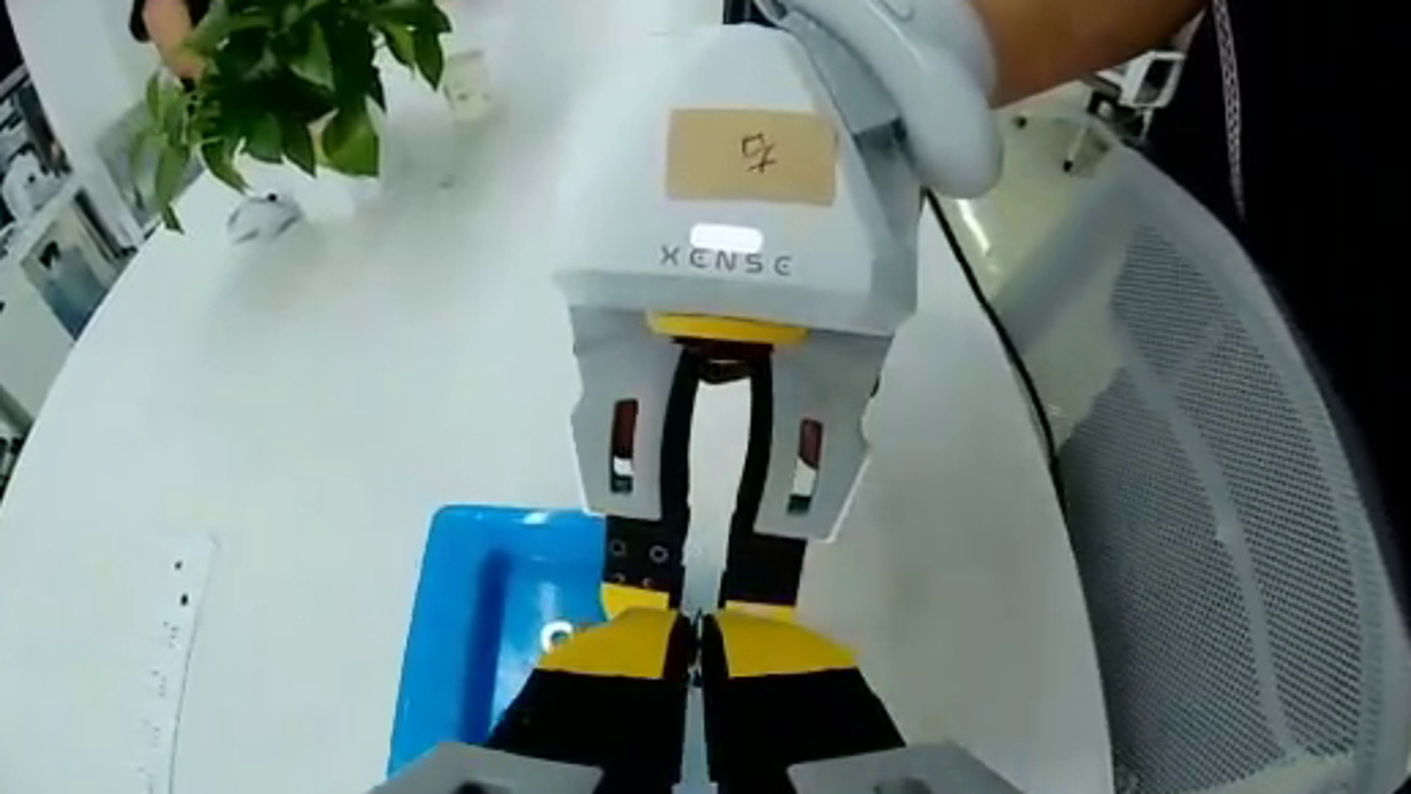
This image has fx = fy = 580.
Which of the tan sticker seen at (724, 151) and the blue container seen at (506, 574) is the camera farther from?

The blue container

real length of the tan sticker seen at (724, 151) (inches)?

1.0 in

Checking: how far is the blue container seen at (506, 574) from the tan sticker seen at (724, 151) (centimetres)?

27.5 cm

